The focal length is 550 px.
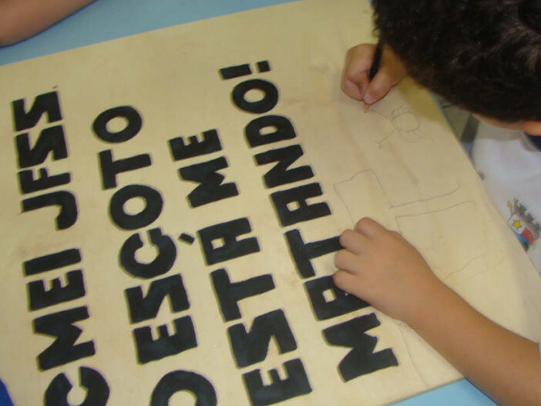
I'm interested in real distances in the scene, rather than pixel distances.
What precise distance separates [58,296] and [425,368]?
0.40 m

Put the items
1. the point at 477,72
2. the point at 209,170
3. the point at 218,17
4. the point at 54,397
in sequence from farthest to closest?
the point at 218,17
the point at 209,170
the point at 54,397
the point at 477,72

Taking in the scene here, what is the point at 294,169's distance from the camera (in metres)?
0.70

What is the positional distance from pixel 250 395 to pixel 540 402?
0.29 m

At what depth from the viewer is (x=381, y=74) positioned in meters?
0.72

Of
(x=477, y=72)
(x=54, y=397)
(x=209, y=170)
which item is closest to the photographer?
(x=477, y=72)

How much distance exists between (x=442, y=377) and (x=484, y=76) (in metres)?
0.31

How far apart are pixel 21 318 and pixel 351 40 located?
1.85ft

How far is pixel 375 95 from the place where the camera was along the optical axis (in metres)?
0.73

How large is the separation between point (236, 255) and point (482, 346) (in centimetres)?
28

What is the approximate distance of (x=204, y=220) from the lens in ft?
2.16

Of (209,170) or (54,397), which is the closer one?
(54,397)

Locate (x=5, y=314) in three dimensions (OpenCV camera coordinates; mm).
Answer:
(-284, 120, 614)

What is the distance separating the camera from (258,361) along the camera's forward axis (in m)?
0.57

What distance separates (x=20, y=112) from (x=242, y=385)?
0.47 metres

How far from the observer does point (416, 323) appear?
0.58 meters

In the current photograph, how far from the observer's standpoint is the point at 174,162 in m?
0.71

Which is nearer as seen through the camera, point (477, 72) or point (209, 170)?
point (477, 72)

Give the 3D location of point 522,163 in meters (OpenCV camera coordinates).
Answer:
(0.34, -0.05, 0.72)

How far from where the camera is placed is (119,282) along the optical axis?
63cm

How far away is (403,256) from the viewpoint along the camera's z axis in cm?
62

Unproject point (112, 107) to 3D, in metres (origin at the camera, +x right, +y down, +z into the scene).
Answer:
(-0.21, -0.13, 0.75)

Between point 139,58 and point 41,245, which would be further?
point 139,58
